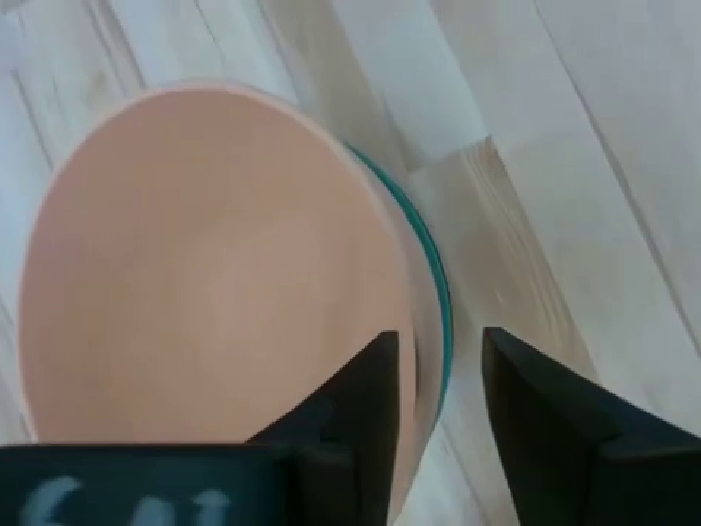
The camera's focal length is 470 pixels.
d(the spot at pixel (446, 211), the spot at pixel (35, 176)) (inches): 9.3
the spot at pixel (638, 420) z-depth (inches): 2.4
spatial distance the spot at pixel (8, 441) to the spot at pixel (638, 420) (inches): 13.5
